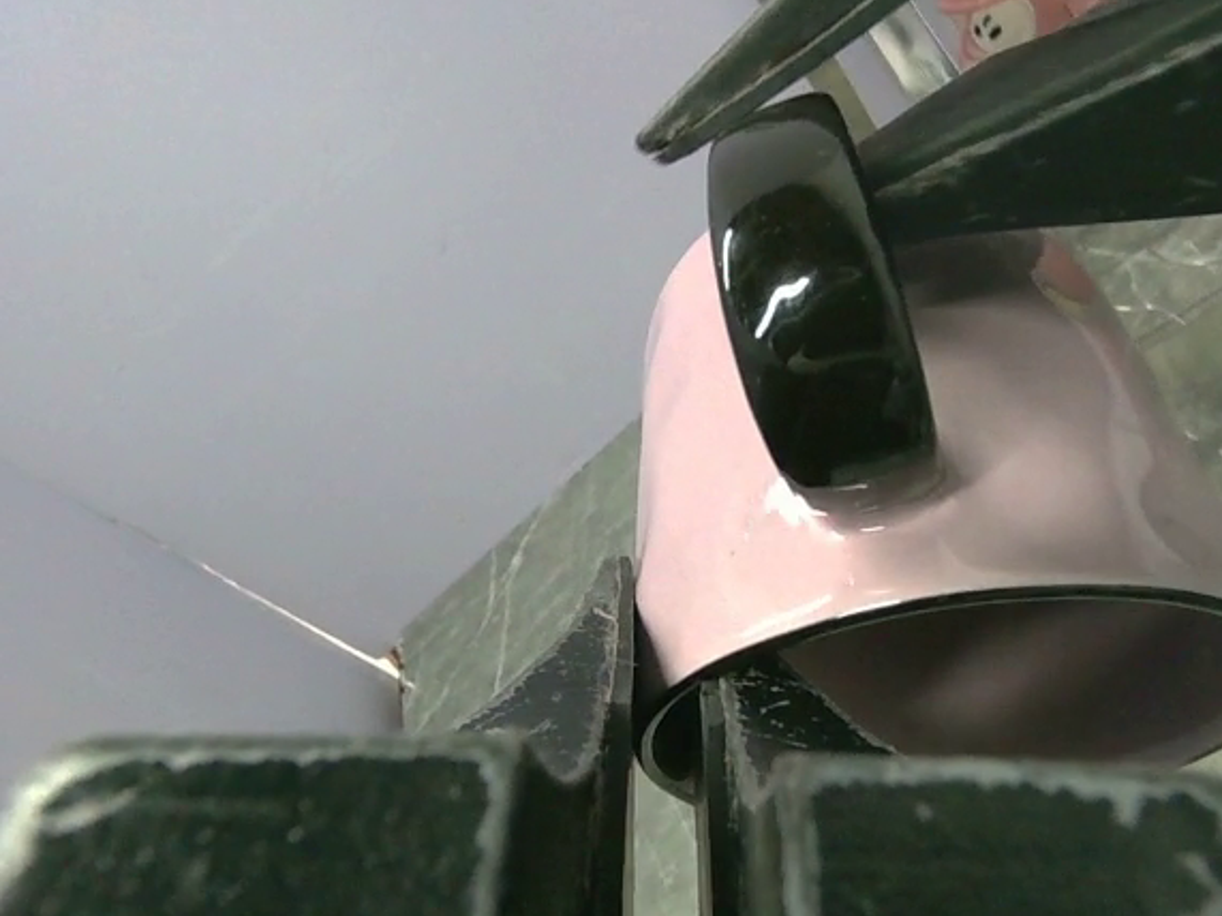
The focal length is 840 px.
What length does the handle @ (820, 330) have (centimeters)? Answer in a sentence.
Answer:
My estimate is 4.3 cm.
